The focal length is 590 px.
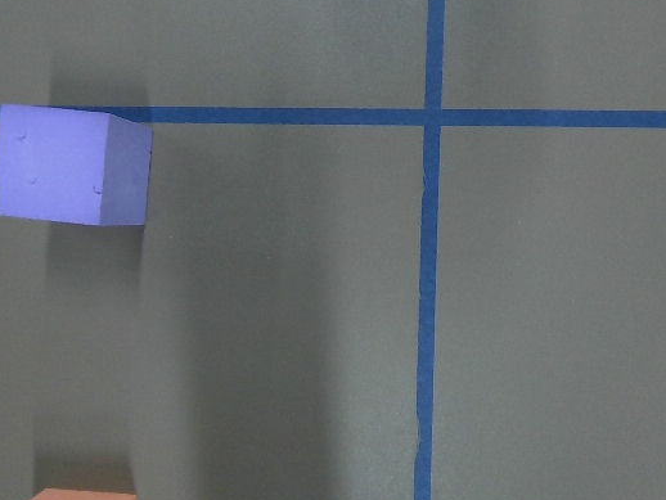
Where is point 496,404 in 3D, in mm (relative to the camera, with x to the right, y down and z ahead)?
(99, 93, 360)

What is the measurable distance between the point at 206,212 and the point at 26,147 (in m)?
0.10

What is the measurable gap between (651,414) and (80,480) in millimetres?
354

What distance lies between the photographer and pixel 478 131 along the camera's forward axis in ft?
1.16

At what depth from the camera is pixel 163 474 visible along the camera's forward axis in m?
0.38

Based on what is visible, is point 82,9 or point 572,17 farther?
point 82,9

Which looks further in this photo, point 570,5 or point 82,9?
point 82,9

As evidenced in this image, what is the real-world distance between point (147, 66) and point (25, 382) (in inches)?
8.50

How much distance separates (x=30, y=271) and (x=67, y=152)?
10.7 centimetres

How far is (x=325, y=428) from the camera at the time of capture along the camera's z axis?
370mm

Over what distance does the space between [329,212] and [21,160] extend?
0.17 m

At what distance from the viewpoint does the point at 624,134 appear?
347 millimetres

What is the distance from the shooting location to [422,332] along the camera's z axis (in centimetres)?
36.2

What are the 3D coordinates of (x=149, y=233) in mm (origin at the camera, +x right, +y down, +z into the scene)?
(-115, -11, 373)

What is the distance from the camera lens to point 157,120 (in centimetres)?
37.0

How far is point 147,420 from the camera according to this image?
0.38 m

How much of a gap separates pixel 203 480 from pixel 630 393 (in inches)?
10.43

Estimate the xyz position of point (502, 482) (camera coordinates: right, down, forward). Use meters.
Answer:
(0.102, 0.140, 0.362)

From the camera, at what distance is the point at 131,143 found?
0.34m

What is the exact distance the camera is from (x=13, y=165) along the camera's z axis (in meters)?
0.32
